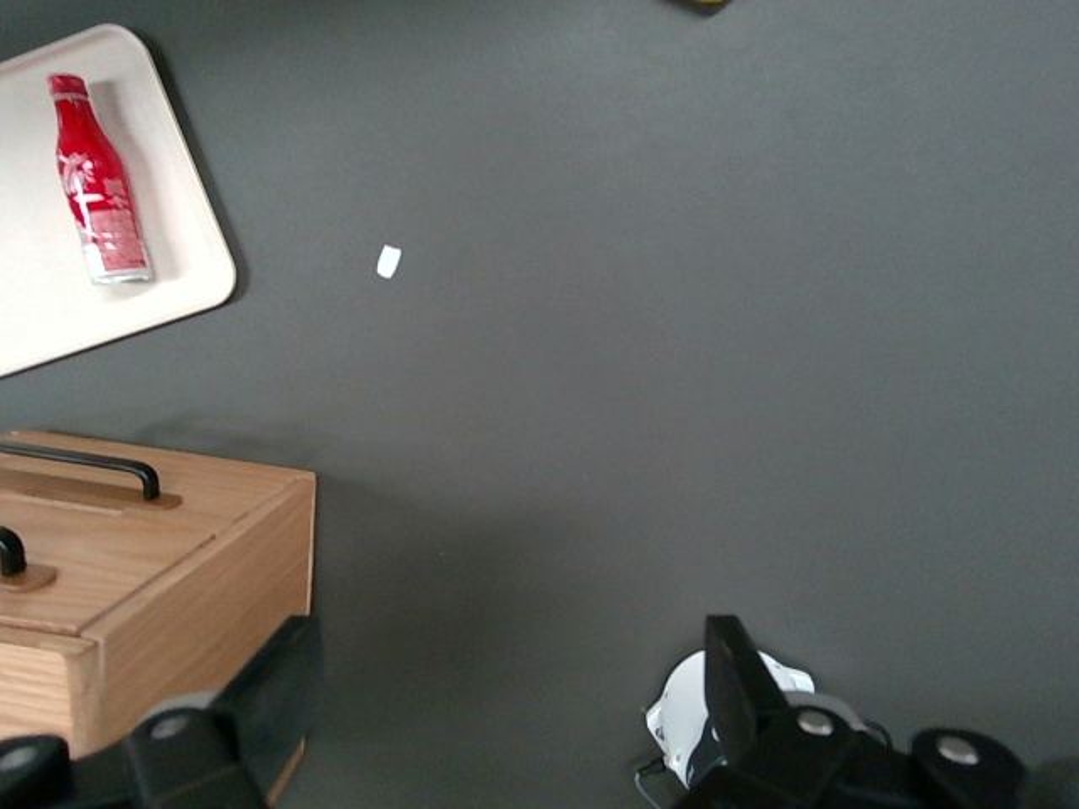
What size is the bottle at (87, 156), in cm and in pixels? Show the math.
True span ~ 18.6 cm
Edges: (63, 75), (124, 280)
Span in pixels = sqrt((124 - 63)**2 + (280 - 75)**2) = 214 px
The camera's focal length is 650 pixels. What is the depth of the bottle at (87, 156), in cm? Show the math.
Distance from the camera = focal length * true span / span in pixels = 650 * 18.6 / 214 = 56.5 cm
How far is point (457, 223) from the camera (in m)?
0.622
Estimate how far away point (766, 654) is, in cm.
70.2
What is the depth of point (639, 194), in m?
0.606
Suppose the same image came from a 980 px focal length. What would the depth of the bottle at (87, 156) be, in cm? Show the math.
Distance from the camera = focal length * true span / span in pixels = 980 * 18.6 / 214 = 85.2 cm
